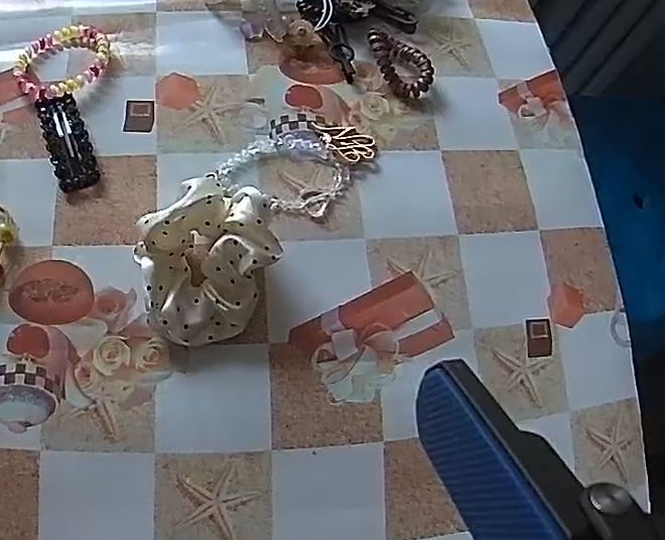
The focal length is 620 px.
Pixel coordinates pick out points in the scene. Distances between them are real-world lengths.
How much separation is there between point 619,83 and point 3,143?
2.253ft

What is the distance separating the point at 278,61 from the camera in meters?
0.43

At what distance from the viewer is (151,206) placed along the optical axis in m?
0.38

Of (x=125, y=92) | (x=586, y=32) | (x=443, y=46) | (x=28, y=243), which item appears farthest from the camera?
(x=586, y=32)

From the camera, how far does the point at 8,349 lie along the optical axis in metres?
0.33

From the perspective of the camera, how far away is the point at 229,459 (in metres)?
0.34

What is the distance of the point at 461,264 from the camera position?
0.41 meters

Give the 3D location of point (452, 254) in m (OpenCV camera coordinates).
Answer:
(0.081, -0.009, 0.409)

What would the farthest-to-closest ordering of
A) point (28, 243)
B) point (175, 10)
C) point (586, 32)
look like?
point (586, 32), point (175, 10), point (28, 243)

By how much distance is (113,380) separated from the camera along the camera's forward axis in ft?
1.11

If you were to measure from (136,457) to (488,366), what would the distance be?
0.726ft

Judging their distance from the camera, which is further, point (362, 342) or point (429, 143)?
point (429, 143)

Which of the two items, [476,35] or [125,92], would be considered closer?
[125,92]

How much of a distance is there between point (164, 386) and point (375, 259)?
5.98 inches

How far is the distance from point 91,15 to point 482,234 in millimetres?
329

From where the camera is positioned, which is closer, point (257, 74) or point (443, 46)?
point (257, 74)

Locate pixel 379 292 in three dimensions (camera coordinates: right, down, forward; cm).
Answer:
(3.0, 1.4, 39.0)

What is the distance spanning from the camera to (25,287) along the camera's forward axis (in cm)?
34.3

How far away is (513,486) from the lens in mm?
88

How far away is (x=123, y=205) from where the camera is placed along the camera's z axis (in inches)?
14.69

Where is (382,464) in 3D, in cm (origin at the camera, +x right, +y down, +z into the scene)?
(3.4, 11.4, 35.6)

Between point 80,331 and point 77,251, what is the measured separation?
0.171 feet

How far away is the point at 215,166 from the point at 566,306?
0.26 metres
